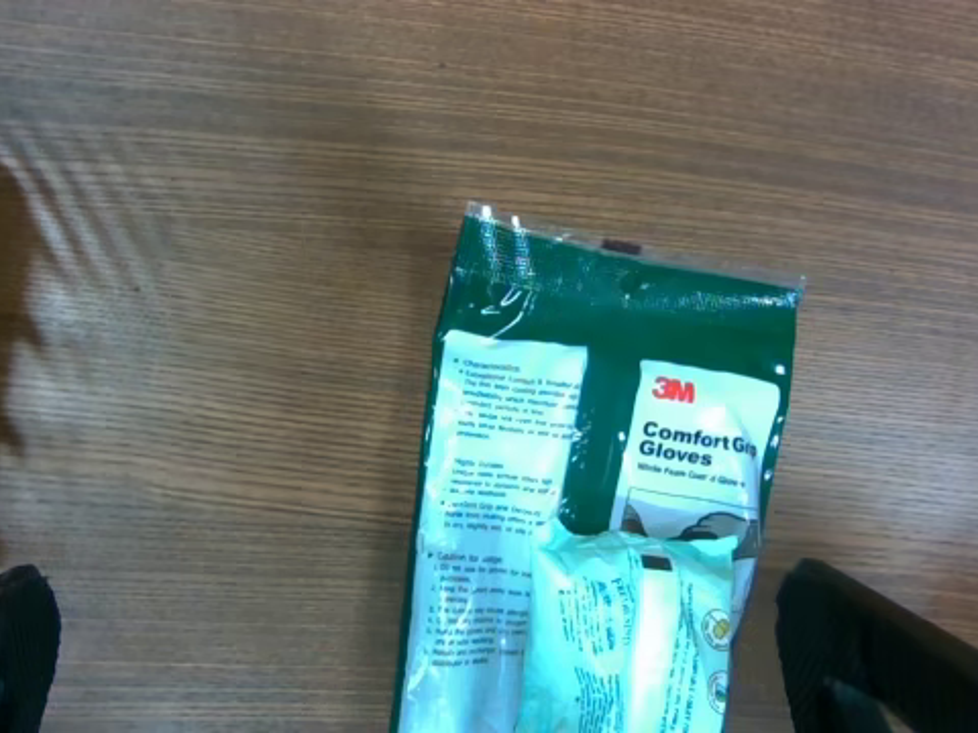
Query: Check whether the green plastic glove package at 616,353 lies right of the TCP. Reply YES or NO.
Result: YES.
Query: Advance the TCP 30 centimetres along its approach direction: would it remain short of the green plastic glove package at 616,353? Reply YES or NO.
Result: NO.
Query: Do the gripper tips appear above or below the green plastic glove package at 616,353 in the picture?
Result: Below.
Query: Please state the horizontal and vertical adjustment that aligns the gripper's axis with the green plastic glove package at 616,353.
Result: 6.5 centimetres to the right, 2.7 centimetres down.
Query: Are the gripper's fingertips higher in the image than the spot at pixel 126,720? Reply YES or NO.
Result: YES.
